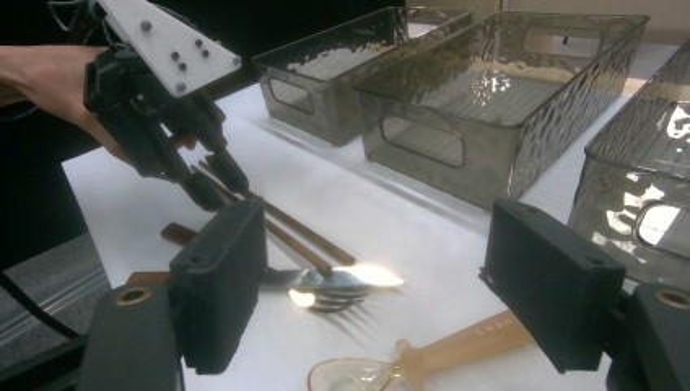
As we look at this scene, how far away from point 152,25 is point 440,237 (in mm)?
235

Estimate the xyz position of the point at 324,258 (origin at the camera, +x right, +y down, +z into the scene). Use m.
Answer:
(-0.015, 0.047, 0.265)

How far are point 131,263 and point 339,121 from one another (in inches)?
9.14

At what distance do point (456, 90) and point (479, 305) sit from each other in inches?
11.86

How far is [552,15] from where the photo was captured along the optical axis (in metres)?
0.394

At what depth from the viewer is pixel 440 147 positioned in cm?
28.8

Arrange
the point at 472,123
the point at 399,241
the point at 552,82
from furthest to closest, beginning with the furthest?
the point at 552,82
the point at 399,241
the point at 472,123

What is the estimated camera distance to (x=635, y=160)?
0.953ft

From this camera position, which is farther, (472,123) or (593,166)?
(472,123)

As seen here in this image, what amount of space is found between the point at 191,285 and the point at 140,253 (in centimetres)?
28.1

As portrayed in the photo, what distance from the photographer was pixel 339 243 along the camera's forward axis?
275 mm

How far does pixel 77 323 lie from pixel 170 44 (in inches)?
48.92

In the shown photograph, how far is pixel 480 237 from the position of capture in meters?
0.258

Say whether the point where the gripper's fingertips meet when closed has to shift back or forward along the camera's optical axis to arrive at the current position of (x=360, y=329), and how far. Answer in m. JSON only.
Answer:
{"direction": "forward", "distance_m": 0.102}

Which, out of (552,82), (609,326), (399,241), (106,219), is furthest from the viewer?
(552,82)

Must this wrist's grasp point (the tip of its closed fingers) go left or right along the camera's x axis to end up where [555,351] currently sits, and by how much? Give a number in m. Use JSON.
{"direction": "right", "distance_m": 0.036}

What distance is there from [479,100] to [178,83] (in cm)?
33.5

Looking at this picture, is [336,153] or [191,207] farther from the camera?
[336,153]

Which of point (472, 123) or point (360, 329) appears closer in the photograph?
point (360, 329)

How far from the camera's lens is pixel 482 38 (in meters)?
0.436

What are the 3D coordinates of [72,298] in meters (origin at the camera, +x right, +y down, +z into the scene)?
(-0.909, 0.345, 1.173)

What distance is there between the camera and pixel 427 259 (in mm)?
249

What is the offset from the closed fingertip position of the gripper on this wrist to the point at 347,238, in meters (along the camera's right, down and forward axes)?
(-0.006, 0.027, 0.165)

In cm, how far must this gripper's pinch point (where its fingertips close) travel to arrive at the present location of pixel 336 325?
13.1

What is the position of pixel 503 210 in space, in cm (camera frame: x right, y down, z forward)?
(4.2, 0.4, 9.3)

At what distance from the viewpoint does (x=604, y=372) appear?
176 millimetres

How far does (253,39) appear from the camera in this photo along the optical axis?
122.1 centimetres
